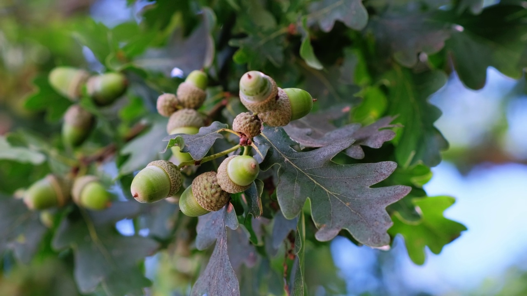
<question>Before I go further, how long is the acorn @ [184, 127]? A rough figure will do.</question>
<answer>About 1 inch</answer>
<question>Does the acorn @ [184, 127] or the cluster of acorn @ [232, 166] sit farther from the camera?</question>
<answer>The acorn</answer>
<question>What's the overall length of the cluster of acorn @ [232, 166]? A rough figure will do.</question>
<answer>About 3 inches</answer>
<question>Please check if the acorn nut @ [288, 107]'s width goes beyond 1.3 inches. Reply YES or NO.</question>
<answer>NO</answer>
